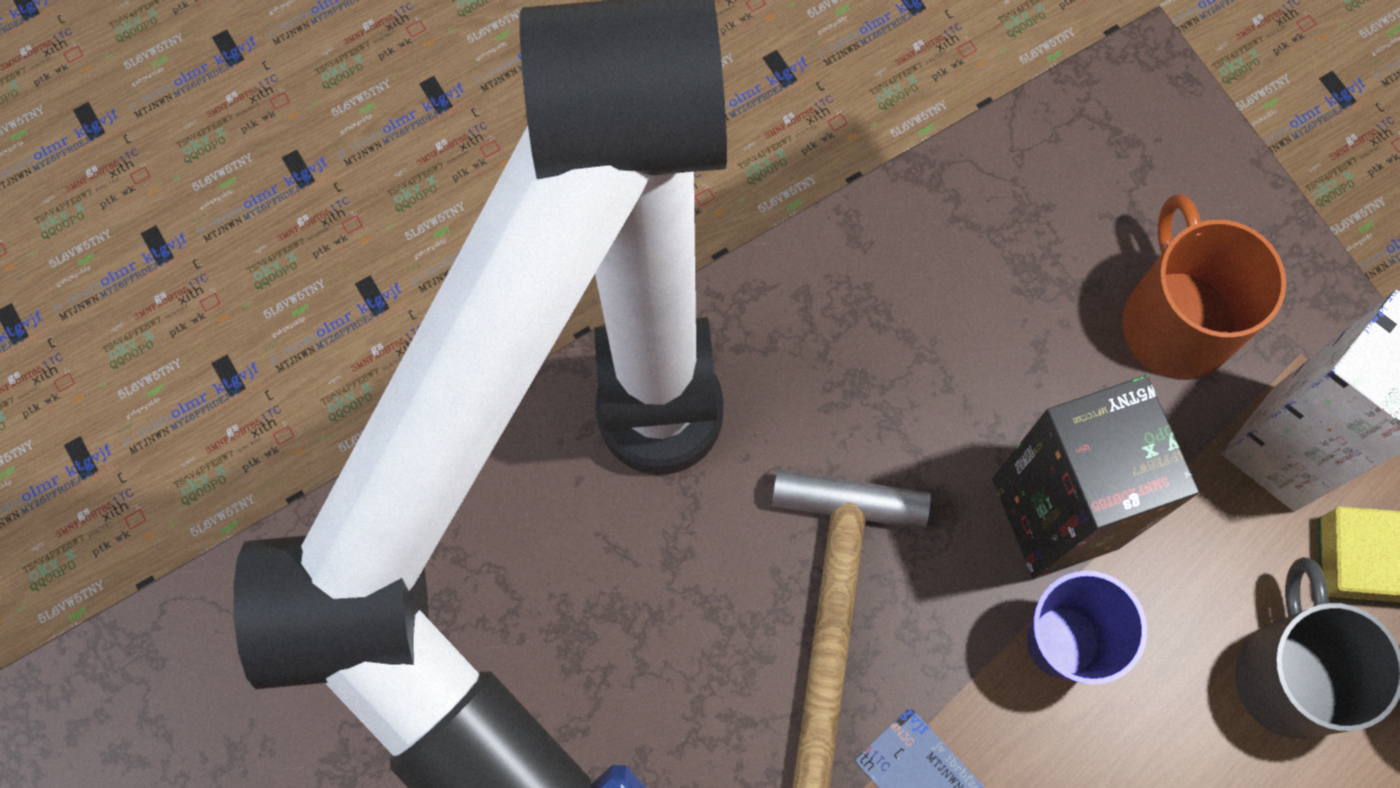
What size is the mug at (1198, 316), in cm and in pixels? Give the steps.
True size ≈ 12.2 cm
Opposite edges: (1175, 378), (1234, 222)
Apparent size = √((1234 − 1175)² + (378 − 222)²) = 167 px
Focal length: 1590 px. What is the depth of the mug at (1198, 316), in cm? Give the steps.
Distance from the camera = focal length × true size / apparent size = 1590 × 12.2 / 167 = 116.2 cm
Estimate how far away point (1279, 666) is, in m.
1.033
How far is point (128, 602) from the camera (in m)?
1.133
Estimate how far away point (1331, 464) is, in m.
1.047
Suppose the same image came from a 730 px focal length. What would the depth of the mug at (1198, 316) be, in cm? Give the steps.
Distance from the camera = focal length × true size / apparent size = 730 × 12.2 / 167 = 53.3 cm
